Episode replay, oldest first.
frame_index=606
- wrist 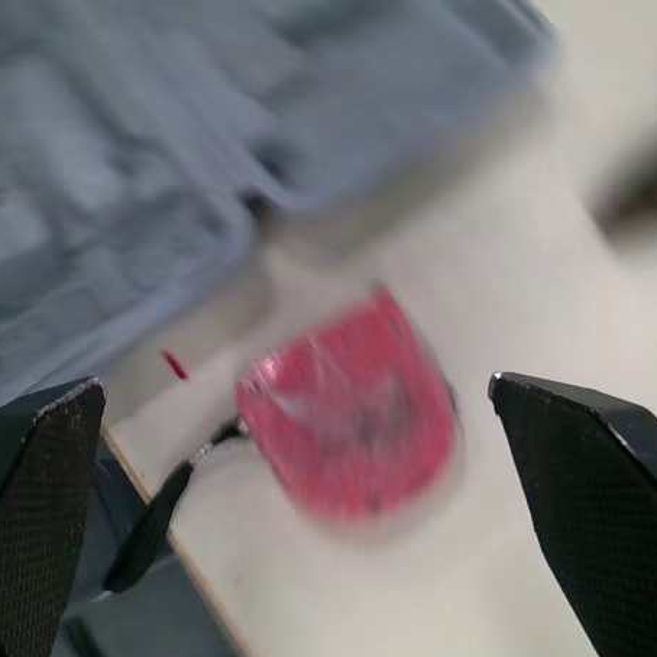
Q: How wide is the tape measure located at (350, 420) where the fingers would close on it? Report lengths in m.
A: 0.057
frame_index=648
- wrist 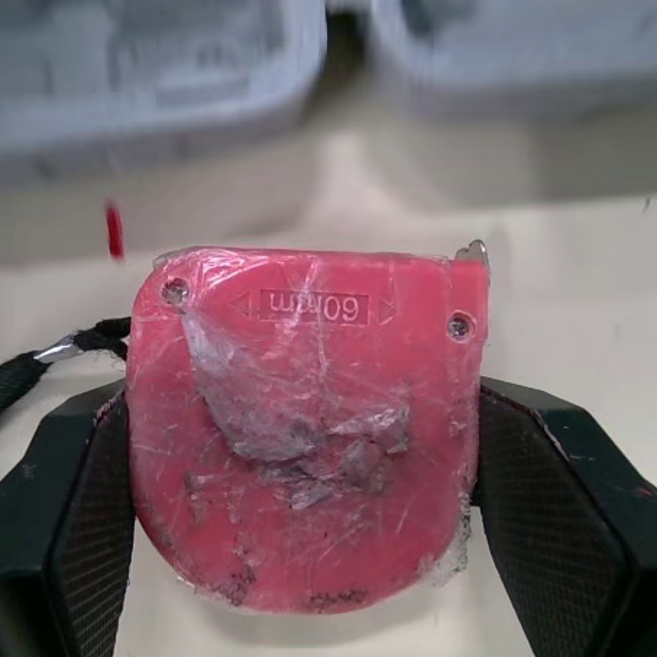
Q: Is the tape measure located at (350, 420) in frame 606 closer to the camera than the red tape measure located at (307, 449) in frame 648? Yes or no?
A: no
